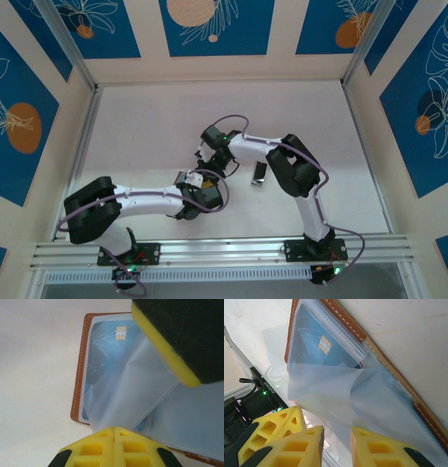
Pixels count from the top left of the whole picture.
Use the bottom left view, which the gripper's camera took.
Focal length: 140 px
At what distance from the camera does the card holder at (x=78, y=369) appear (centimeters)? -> 14 centimeters
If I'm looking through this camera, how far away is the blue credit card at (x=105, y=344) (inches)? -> 5 inches
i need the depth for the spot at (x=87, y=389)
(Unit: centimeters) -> 12 centimeters
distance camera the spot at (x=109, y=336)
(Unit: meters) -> 0.12 meters
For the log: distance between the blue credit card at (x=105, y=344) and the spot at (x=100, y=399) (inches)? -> 2 inches
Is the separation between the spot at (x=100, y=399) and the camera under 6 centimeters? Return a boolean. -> false
